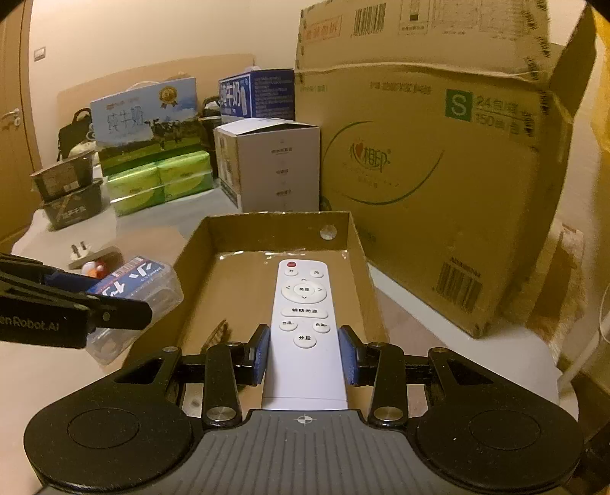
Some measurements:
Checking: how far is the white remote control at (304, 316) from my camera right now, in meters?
0.144 meters
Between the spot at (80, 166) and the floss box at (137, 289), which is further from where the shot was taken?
the spot at (80, 166)
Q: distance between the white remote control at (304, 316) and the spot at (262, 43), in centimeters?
195.8 centimeters
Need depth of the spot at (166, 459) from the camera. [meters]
0.040 meters
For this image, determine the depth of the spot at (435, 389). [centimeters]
7.1 centimeters
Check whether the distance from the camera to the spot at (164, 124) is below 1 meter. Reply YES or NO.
YES
